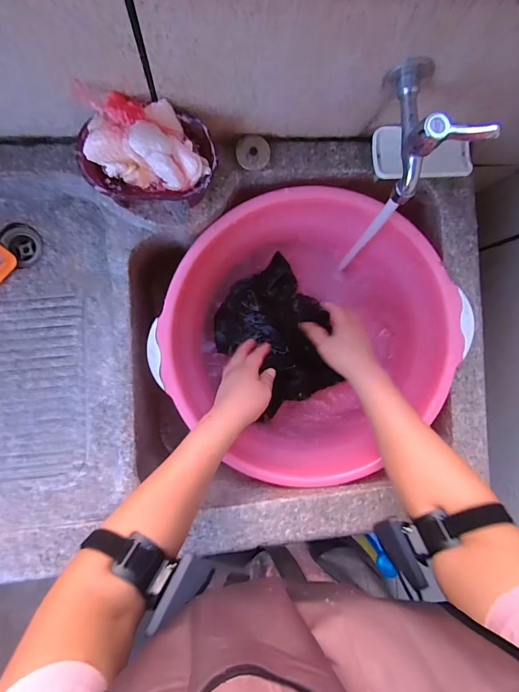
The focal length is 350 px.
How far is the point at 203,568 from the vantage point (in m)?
0.330

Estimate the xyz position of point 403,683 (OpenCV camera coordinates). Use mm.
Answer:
(82, 193, 200)

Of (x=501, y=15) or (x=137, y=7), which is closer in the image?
(x=137, y=7)

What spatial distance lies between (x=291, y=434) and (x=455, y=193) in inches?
18.10

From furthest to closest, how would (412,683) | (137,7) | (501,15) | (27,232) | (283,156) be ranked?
(27,232)
(283,156)
(501,15)
(137,7)
(412,683)

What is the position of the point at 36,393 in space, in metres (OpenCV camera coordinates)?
(-0.320, 0.067, 0.500)

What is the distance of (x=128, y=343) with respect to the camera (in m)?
0.490

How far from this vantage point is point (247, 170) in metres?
0.474

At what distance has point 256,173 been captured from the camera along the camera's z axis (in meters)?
0.483

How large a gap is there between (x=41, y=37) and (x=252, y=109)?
8.30 inches

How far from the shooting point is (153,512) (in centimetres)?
34.7

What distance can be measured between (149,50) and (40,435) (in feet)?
1.563

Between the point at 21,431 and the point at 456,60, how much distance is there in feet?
2.250

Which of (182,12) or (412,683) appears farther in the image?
(182,12)

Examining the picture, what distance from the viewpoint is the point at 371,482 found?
0.523m

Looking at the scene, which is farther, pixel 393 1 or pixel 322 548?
pixel 322 548

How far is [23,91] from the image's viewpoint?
36.8 cm

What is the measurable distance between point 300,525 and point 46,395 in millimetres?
406

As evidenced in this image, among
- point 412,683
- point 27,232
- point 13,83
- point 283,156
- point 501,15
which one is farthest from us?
point 27,232

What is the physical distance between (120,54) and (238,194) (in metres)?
0.216

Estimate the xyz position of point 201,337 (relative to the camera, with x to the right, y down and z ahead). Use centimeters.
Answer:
(-10.3, -1.5, 61.8)

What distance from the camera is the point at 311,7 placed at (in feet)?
0.960

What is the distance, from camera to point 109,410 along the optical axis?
1.632 ft
